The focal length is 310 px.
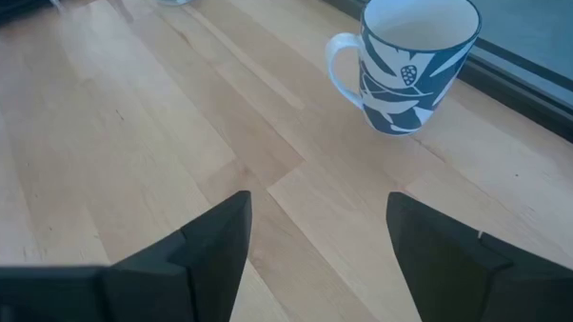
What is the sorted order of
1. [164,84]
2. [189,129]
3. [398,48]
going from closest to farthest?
[398,48] < [189,129] < [164,84]

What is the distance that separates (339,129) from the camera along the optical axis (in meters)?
0.32

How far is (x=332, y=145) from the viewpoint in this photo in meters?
0.30

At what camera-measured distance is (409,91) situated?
24.2cm

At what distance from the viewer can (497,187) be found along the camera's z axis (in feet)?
0.86

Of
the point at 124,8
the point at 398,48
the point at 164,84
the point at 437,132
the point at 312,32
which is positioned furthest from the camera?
the point at 124,8

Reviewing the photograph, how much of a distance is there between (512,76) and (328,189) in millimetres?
227

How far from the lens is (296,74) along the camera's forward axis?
0.37 meters

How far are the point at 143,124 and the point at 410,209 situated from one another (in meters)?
0.33

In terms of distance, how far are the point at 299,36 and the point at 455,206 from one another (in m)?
0.28

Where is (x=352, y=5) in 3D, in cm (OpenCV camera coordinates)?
(9.1, -21.4, 41.9)

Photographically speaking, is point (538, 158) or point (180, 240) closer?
point (180, 240)

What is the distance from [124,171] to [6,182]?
12.5cm

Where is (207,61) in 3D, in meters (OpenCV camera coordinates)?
(-0.102, -0.128, 0.399)

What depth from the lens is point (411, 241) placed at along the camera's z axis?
8.8cm

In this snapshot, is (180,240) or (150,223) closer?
(180,240)

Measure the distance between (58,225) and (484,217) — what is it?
1.224ft

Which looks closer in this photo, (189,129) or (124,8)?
(189,129)

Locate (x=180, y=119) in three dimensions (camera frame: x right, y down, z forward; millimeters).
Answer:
(-118, -46, 345)

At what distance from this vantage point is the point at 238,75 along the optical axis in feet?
1.23

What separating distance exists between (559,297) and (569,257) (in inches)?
9.93

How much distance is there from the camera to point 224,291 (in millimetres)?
77

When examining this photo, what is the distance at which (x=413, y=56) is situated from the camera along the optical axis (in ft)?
0.70
